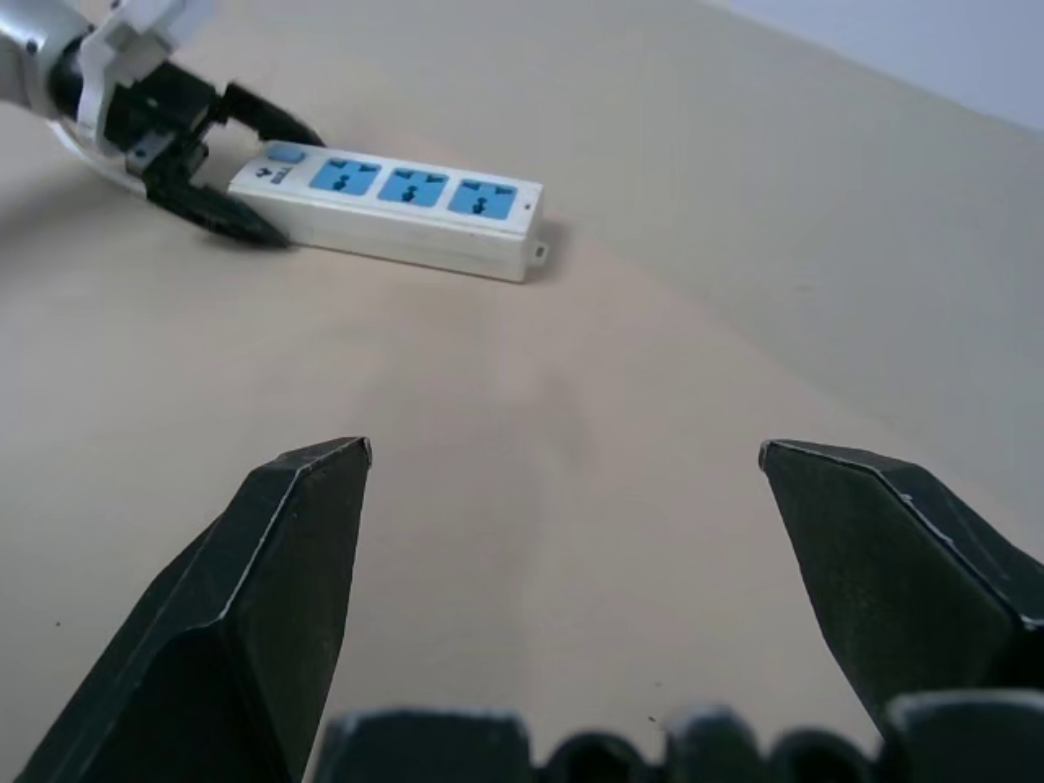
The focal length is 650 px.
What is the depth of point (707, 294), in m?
0.378
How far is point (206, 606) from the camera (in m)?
0.059
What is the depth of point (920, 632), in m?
0.068
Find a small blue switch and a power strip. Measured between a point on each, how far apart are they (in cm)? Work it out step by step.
Small blue switch: at (284, 154), depth ≈ 38.7 cm
Power strip: at (397, 211), depth ≈ 35.6 cm
Difference across the image ≈ 8.6 cm
Depth difference = 38.7 − 35.6 = 3.1 cm
Distance = √(difference across the image² + depth difference²) = √(8.6² + 3.1²) = 9.1 cm
